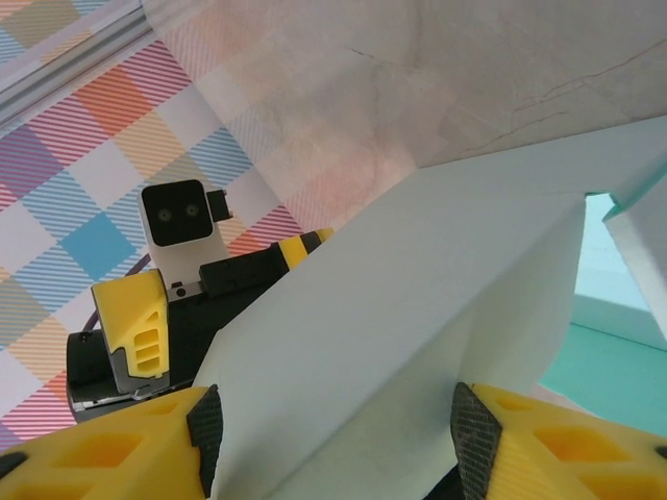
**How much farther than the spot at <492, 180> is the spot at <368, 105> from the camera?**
Roughly 88 millimeters

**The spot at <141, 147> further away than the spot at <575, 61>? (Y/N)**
Y

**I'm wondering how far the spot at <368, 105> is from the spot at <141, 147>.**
Roughly 587 millimeters

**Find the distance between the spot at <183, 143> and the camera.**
Roughly 720 millimeters

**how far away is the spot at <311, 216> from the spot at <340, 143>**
Roughly 281 millimeters

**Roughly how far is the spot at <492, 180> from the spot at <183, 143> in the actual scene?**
Roughly 673 millimeters

